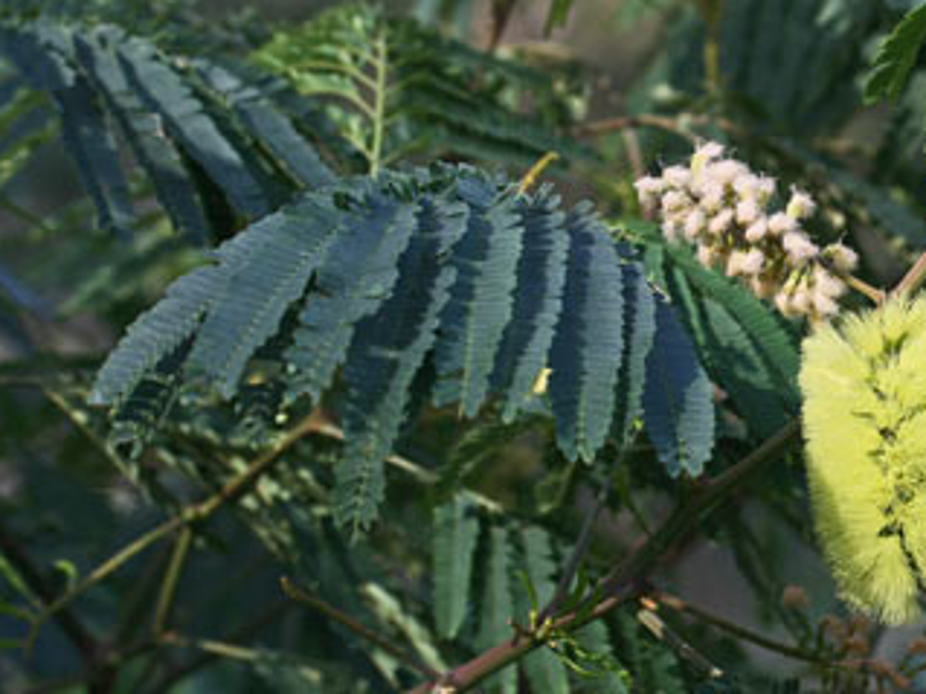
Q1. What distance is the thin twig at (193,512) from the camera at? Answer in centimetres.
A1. 69.3 centimetres

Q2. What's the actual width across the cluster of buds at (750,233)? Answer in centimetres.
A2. 1.9 centimetres

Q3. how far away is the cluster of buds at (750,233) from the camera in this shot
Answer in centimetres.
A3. 55.1 centimetres

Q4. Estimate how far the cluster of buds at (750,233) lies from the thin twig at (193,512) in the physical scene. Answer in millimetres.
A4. 201 millimetres

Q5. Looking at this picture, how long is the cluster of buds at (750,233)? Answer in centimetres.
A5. 4.1 centimetres

